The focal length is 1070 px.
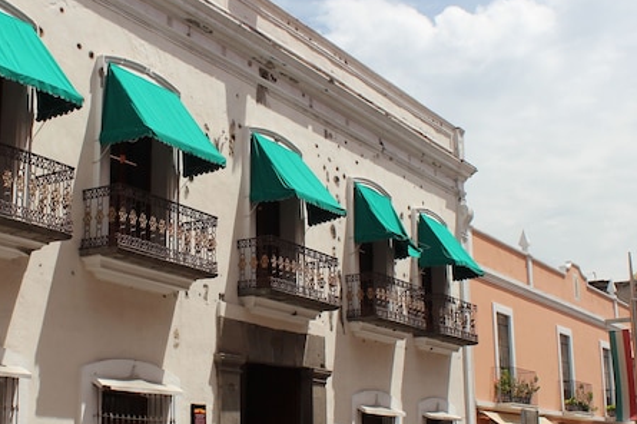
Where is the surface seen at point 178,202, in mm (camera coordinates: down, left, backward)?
(-131, 1969, -14918)

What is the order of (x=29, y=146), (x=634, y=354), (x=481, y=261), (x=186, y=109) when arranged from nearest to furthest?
(x=29, y=146), (x=186, y=109), (x=481, y=261), (x=634, y=354)

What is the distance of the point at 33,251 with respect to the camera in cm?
1235

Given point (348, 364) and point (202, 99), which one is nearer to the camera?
point (202, 99)

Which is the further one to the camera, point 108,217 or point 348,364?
point 348,364

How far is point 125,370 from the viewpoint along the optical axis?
1375cm

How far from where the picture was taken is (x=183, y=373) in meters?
14.9

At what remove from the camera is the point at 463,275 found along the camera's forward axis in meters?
22.9

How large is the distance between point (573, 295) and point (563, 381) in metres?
3.07

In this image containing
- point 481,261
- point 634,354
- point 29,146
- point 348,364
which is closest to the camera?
point 29,146

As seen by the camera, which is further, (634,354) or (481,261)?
(634,354)

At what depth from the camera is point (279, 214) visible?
58.6 ft

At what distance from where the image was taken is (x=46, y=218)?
39.3 feet

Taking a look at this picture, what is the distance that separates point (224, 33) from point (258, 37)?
2.50ft

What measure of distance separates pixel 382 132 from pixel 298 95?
3123 millimetres

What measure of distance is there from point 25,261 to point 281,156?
587 cm

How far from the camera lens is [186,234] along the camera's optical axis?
1453cm

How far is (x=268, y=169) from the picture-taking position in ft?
55.0

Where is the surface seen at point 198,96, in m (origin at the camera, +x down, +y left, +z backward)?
(-1.75, 1.82, -16.09)

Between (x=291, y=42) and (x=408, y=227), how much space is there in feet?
16.8

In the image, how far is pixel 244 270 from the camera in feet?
53.9

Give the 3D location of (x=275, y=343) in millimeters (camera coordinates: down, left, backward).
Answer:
(2074, 684, -16970)

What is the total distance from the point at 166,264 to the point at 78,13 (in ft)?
11.4
